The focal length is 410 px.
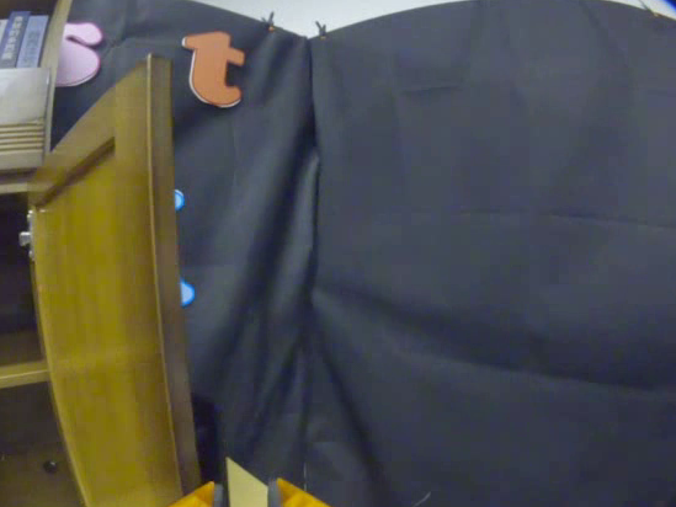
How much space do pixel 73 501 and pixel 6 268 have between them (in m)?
0.440

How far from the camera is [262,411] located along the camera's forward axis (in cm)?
86.4

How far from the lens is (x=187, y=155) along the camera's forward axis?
2.681 feet

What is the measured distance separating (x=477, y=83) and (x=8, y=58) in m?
0.887

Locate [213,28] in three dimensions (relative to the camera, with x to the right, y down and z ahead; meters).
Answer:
(-0.273, -0.715, 0.880)

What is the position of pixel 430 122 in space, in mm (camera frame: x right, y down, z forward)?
(223, -341, 846)

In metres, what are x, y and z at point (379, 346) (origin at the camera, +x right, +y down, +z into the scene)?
(0.098, 0.228, 0.853)

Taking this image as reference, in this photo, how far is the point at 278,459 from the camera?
891 mm

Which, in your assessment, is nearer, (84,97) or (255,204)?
(84,97)

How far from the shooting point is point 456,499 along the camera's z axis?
694 millimetres

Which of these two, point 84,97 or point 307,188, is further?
point 307,188

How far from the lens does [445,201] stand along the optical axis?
811 millimetres

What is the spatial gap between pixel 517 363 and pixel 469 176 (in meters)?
0.422

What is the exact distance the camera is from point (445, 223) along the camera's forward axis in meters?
0.805

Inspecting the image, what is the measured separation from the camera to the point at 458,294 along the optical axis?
77.0 centimetres

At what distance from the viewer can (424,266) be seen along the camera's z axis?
82.1 centimetres

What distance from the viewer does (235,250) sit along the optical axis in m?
0.848

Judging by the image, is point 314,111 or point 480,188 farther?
point 314,111

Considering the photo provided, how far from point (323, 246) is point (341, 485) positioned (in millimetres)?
717

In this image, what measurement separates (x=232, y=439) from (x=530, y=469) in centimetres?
68.4

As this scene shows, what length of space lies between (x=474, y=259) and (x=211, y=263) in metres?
0.547
